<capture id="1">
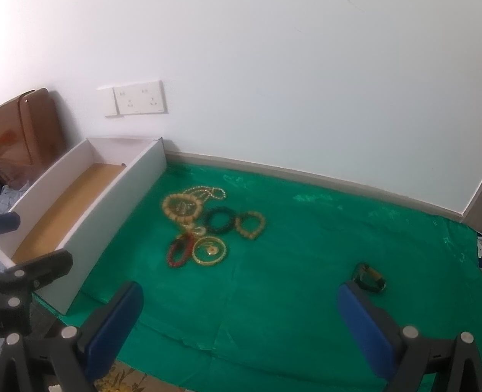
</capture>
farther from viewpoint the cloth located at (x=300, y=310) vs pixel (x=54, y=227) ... pixel (x=54, y=227)
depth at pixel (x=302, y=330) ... 31.5 cm
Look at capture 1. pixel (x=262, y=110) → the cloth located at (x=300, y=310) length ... 40.7 cm
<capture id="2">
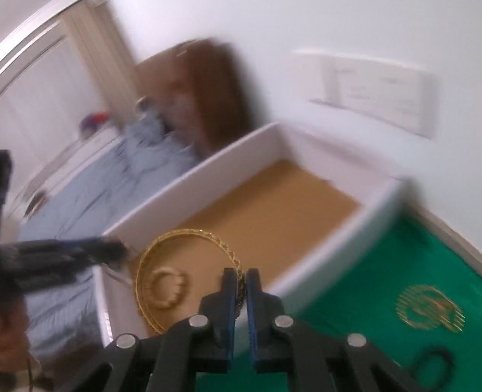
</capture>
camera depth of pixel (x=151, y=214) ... 45.4 cm
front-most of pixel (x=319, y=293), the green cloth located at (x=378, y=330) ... the green cloth located at (x=378, y=330)
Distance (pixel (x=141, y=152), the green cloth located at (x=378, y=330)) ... 141.6 cm
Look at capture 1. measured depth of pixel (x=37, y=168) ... 65.6 cm
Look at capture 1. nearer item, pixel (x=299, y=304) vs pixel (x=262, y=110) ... pixel (x=299, y=304)
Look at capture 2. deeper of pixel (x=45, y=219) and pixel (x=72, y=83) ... pixel (x=72, y=83)
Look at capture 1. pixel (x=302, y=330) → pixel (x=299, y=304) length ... 4.7 cm
